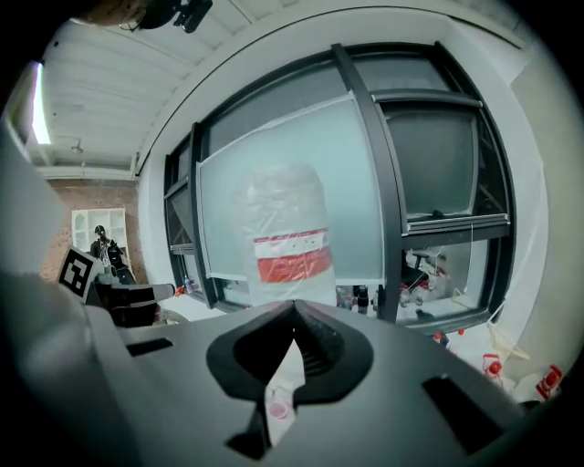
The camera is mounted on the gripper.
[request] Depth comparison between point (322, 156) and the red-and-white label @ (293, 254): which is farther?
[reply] Point (322, 156).
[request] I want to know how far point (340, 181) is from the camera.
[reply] 77.6 centimetres.
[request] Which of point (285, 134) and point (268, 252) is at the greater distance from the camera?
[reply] Point (285, 134).
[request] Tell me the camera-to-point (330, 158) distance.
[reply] 78.3 centimetres.
